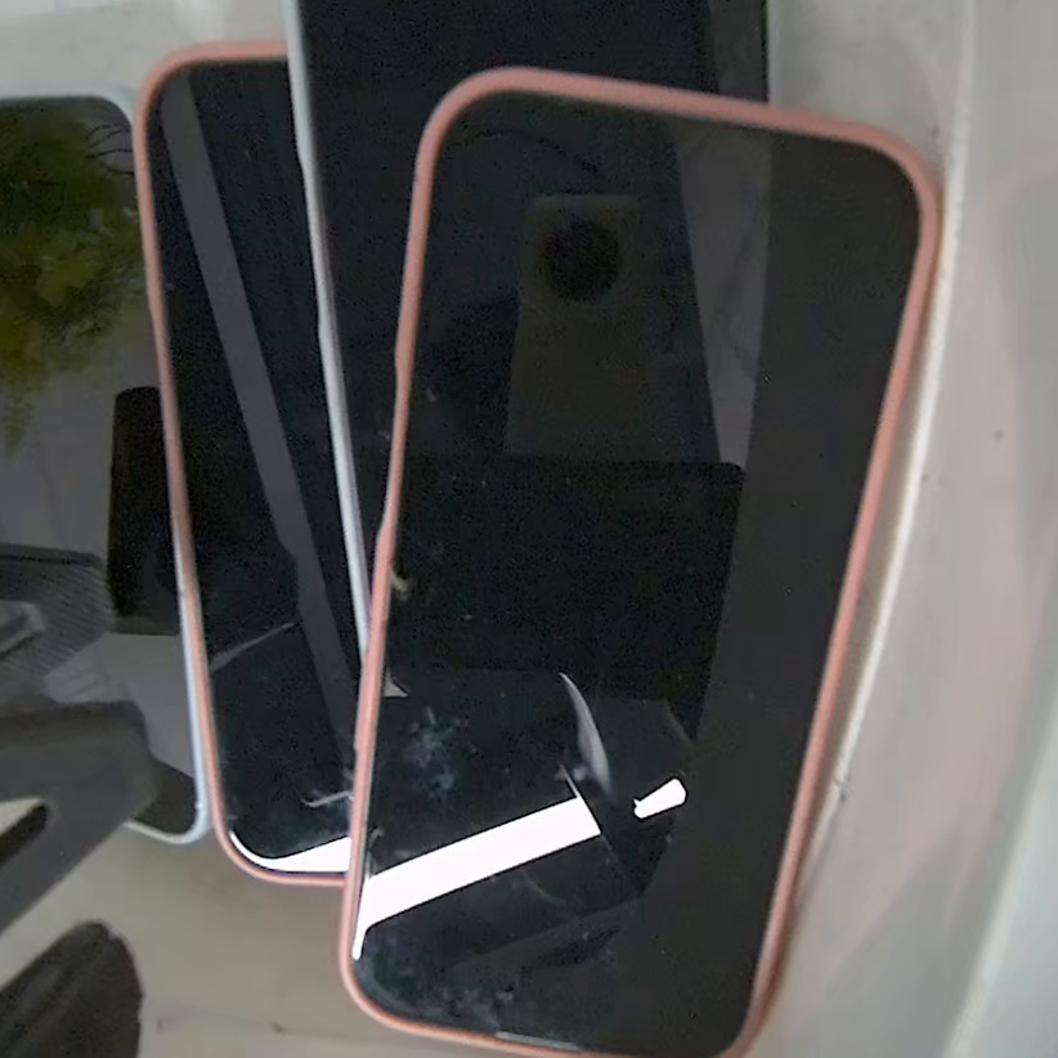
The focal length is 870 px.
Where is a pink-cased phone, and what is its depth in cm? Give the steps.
Position in the image: (502, 83)
Edges: (377, 535), (853, 613)
Apparent size = sqrt((853 - 377)^2 + (613 - 535)^2) = 482 px
Actual size ≈ 7.4 cm
Depth = focal length * actual size / apparent size = 870 * 7.4 / 482 = 13.4 cm
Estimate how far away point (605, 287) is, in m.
0.12
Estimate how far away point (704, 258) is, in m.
0.12
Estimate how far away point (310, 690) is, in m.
0.16
